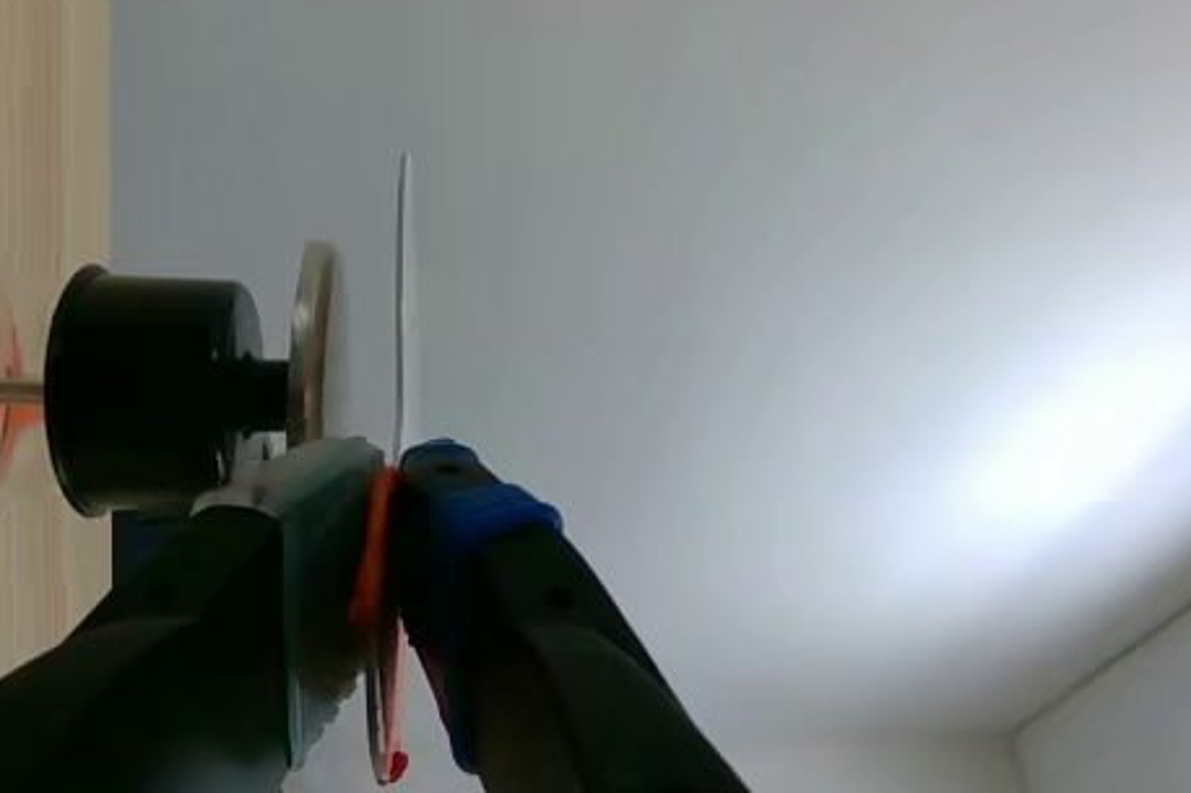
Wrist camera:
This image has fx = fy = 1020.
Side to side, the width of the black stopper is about 3.4 cm.
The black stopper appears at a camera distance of 14.7 cm.
